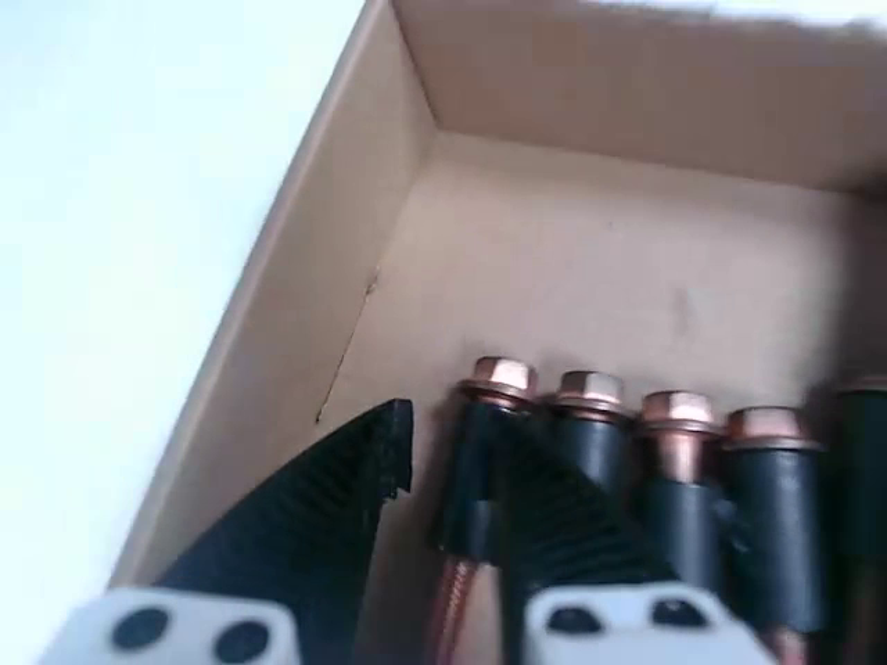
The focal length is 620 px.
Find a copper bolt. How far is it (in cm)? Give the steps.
Location: (679, 421)
Edges: (668, 393), (700, 475)
Apparent size = sqrt((700 - 668)**2 + (475 - 393)**2) = 88 px
Actual size ~ 1.9 cm
Depth = focal length * actual size / apparent size = 620 * 1.9 / 88 = 13.4 cm
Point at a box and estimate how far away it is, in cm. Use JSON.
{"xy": [561, 186], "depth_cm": 18.2}
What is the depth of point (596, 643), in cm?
7.3
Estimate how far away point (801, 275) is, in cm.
16.0
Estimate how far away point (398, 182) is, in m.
0.19
